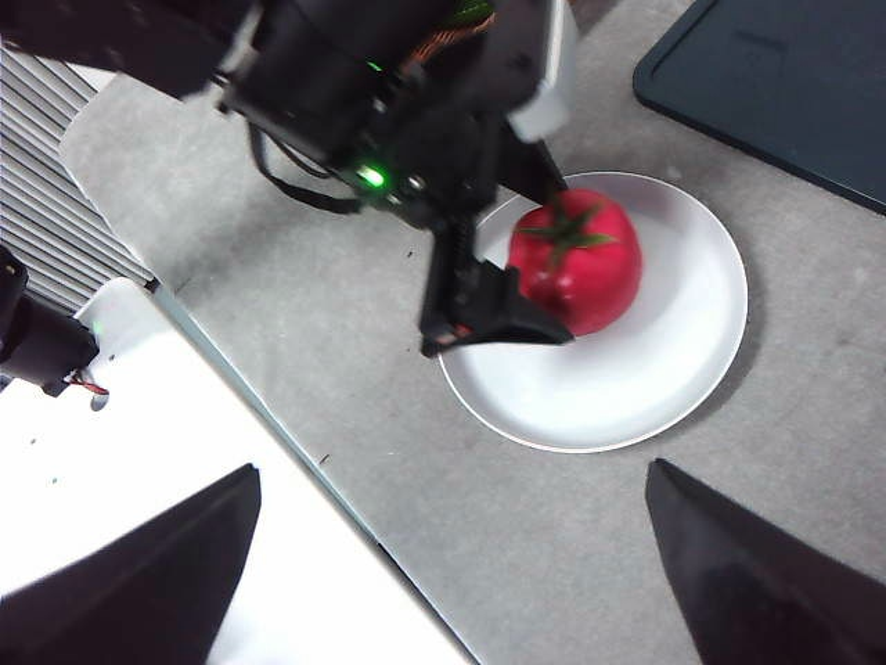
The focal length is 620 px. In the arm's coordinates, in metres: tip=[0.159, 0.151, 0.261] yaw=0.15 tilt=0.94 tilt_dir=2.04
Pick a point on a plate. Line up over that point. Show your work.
Plate: at (652, 376)
Going straight down, the gripper lands at: (632, 602)
Offset right in the image ≈ 0.027 m
Offset up in the image ≈ 0.118 m
Image right, in the arm's axes = (cos(yaw), sin(yaw)) = (cos(0.15), sin(0.15)) = (0.989, 0.149)
Image up, in the arm's axes = (-sin(yaw), cos(yaw)) = (-0.149, 0.989)
Move = offset right · image right + offset up · image up = 0.027 · (0.989, 0.149) + 0.118 · (-0.149, 0.989) = (0.009, 0.121) m
Goal = tip + move = (0.159, 0.151) + (0.009, 0.121) = (0.168, 0.272) m
Length of the move = √(0.009² + 0.121²) = 0.121 m
Lined up to begin with (within 0.02 m)? 0.121 ≥ 0.02, so no
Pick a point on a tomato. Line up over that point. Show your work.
Tomato: at (576, 265)
Going straight down, the gripper lands at: (632, 602)
Offset right in the image ≈ 0.001 m
Offset up in the image ≈ 0.161 m
Image right, in the arm's axes = (cos(yaw), sin(yaw)) = (cos(0.15), sin(0.15)) = (0.989, 0.149)
Image up, in the arm's axes = (-sin(yaw), cos(yaw)) = (-0.149, 0.989)
Move = offset right · image right + offset up · image up = 0.001 · (0.989, 0.149) + 0.161 · (-0.149, 0.989) = (-0.023, 0.159) m
Goal = tip + move = (0.159, 0.151) + (-0.023, 0.159) = (0.136, 0.310) m
Length of the move = √((-0.023)² + 0.159²) = 0.161 m
Lined up to begin with (within 0.02 m)? 0.161 ≥ 0.02, so no
